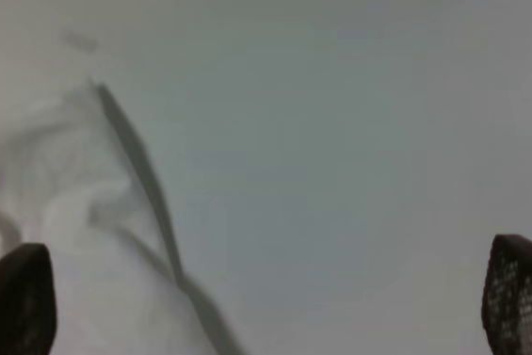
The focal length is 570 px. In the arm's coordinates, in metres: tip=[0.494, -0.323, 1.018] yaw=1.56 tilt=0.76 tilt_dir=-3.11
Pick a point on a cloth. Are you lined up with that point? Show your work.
Cloth: at (42, 173)
Going straight down, the gripper lands at: (271, 333)
Offset right in the image ≈ -0.164 m
Offset up in the image ≈ 0.113 m
Image right, in the arm's axes = (cos(yaw), sin(yaw)) = (cos(1.56), sin(1.56)) = (0.011, 1.000)
Image up, in the arm's axes = (-sin(yaw), cos(yaw)) = (-1.000, 0.011)
Move = offset right * image right + offset up * image up = -0.164 * (0.011, 1.000) + 0.113 * (-1.000, 0.011) = (-0.115, -0.163) m
New position = tip + move = (0.494, -0.323) + (-0.115, -0.163) = (0.379, -0.486) m
Distance to move = sqrt((-0.115)^2 + (-0.163)^2) = 0.199 m
Lined up (within 0.02 m)? 0.199 >= 0.02, so no
